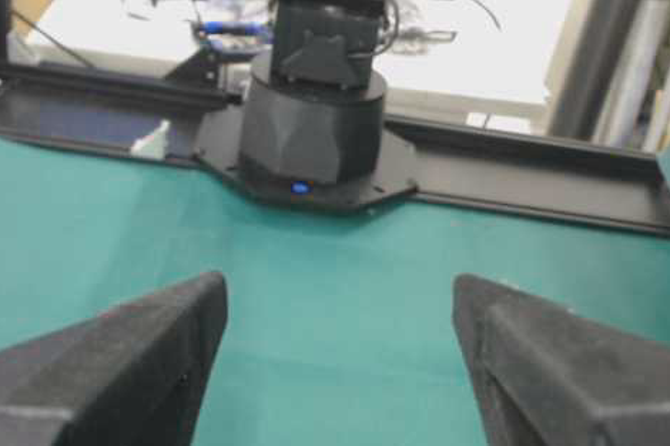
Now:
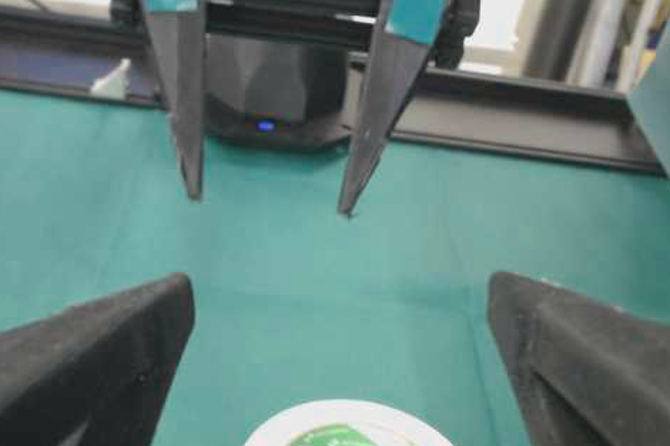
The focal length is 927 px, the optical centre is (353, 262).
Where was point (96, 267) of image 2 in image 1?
hidden
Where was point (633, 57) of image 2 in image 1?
[665, 107]
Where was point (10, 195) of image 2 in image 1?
[52, 258]
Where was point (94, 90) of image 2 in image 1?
[135, 150]
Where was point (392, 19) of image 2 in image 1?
moved
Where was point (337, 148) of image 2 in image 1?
[370, 212]
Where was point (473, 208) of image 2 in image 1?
[503, 274]
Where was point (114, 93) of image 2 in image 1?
[154, 153]
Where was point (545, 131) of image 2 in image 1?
[575, 194]
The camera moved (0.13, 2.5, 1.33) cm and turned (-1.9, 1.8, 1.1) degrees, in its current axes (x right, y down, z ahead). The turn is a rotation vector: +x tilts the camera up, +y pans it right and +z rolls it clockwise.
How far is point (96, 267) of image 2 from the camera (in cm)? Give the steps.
In image 1: hidden, so can't triangulate
Depth ≈ 57.9 cm
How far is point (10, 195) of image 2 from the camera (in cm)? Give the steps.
In image 1: (52, 258)
Lens distortion: small
Corrected for the turn = (52, 258) rotated by (1.9, -1.8, -1.1) degrees = (19, 233)
Parallax in y = 233 - 195 = 38 px
Pixels from centre = 233 - 262 = -29 px
Depth = (focal length * move down - pixels from centre * move ahead) / parallax = (927 * 2.5 - (-29) * 1.33) / 38 = (2317.5 - (-38.57)) / 38 = 2356.07 / 38 = 62.0 cm
